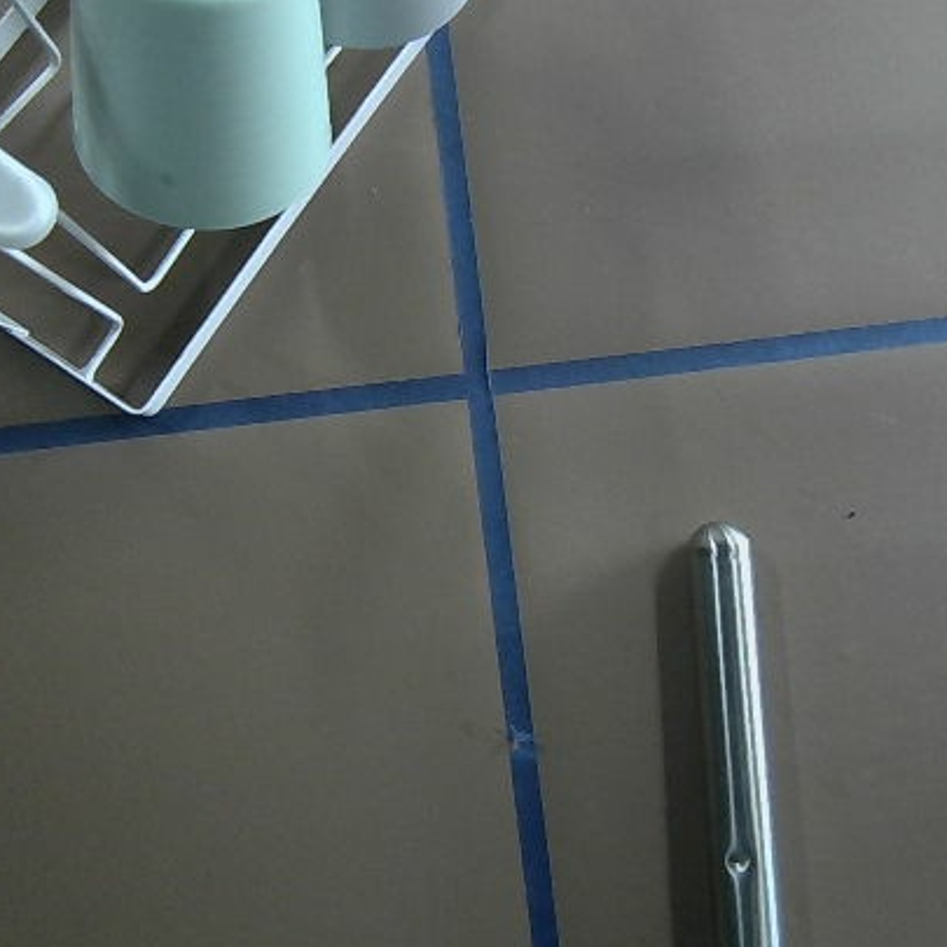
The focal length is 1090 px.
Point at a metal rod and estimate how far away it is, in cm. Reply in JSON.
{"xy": [749, 887], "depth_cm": 38.2}
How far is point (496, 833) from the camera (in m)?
0.397
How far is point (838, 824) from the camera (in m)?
0.405
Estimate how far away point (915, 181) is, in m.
0.432
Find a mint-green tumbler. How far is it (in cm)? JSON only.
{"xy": [197, 68], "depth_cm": 27.6}
